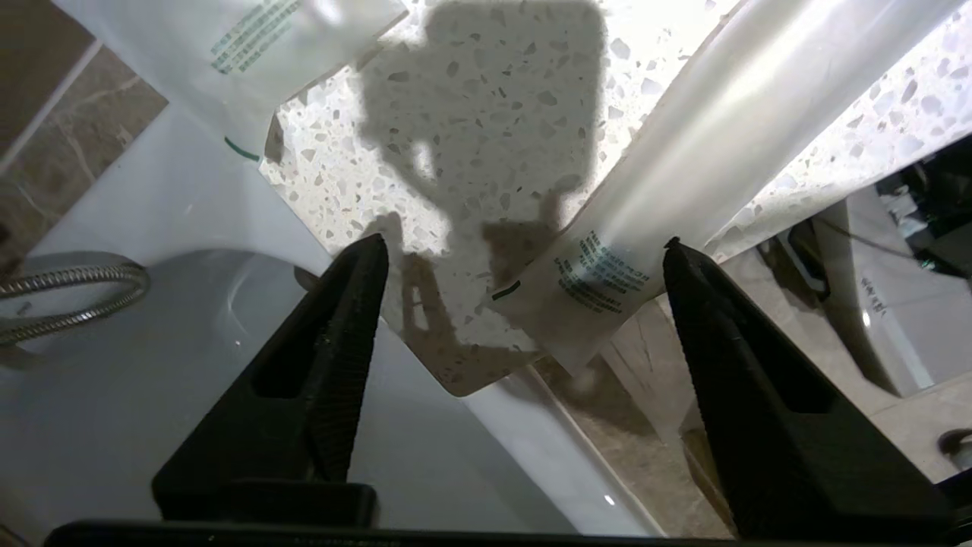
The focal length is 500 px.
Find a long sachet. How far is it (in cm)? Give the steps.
Position in the image: (683, 151)
Endpoints: (664, 94), (760, 192)
Span in pixels = sqrt((760 - 664)**2 + (192 - 94)**2) = 137 px
Physical span ~ 3.5 cm
Depth = focal length * physical span / span in pixels = 500 * 3.5 / 137 = 12.8 cm
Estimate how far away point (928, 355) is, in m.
0.675
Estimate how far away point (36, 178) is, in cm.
43.3
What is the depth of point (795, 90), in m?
0.112
